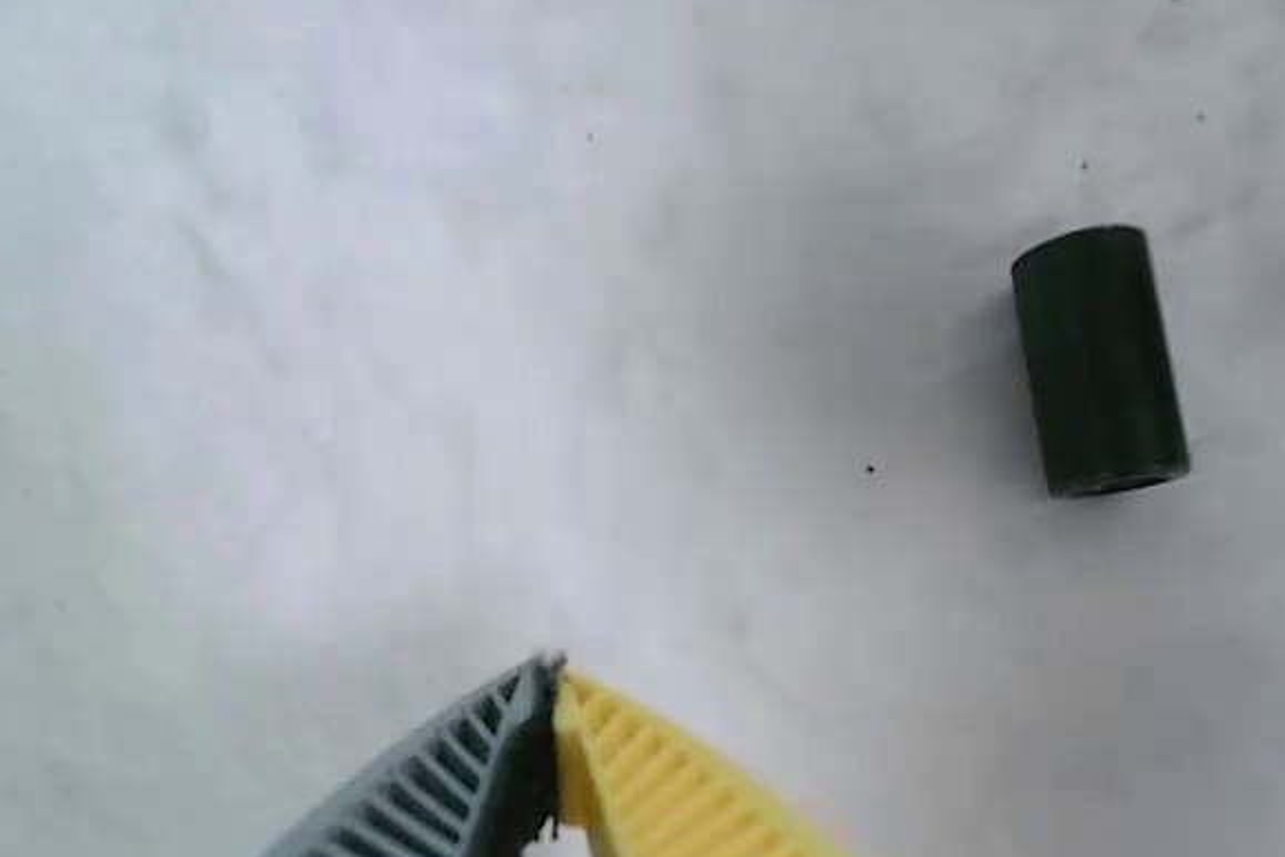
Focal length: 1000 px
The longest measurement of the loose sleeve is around 38 mm.
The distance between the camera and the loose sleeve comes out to 140 mm.
